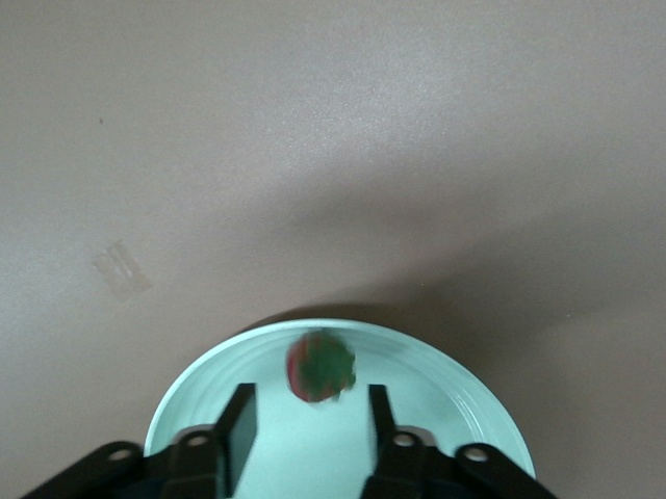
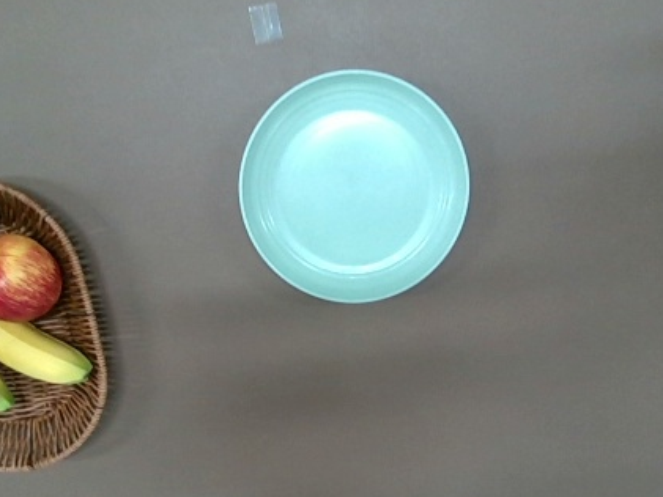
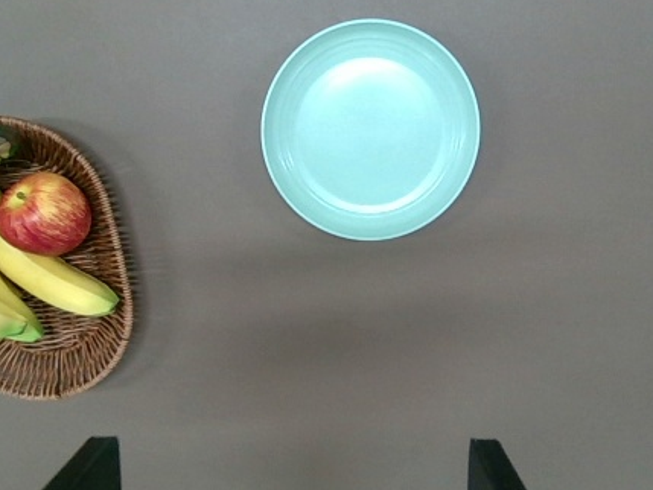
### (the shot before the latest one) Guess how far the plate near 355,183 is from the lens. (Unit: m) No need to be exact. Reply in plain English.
The range from the camera to the plate near 355,183 is 0.55 meters.

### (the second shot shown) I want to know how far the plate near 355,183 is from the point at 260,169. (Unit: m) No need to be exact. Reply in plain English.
The actual distance between the plate near 355,183 and the point at 260,169 is close to 0.08 meters.

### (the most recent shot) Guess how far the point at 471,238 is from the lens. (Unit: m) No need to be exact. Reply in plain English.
Measured from the camera, the point at 471,238 is 0.57 meters away.

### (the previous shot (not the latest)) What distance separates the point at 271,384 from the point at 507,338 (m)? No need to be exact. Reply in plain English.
The actual distance between the point at 271,384 and the point at 507,338 is close to 0.23 meters.

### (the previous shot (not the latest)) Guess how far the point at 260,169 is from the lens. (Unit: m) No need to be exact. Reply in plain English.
The depth of the point at 260,169 is 0.53 meters.

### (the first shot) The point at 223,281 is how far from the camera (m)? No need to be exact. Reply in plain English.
The z-distance from the camera to the point at 223,281 is 0.21 meters.

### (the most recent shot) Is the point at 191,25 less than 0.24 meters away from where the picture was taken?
nope

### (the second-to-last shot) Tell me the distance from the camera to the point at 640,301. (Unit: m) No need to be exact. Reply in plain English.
The point at 640,301 is at a depth of 0.57 meters.

